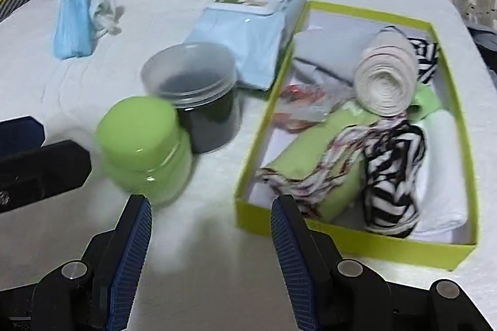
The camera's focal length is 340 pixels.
[request] Let's figure out how wide the green-lidded jar located at (141,138) is. Roughly is fine. Tell me briefly.
[reply] Around 6cm across.
[request] I need the actual distance from the green-lidded jar located at (141,138) to the lime-green shallow box located at (254,217), not the on-screen one. Roughly is fine. Tell me briefly.
[reply] roughly 8cm
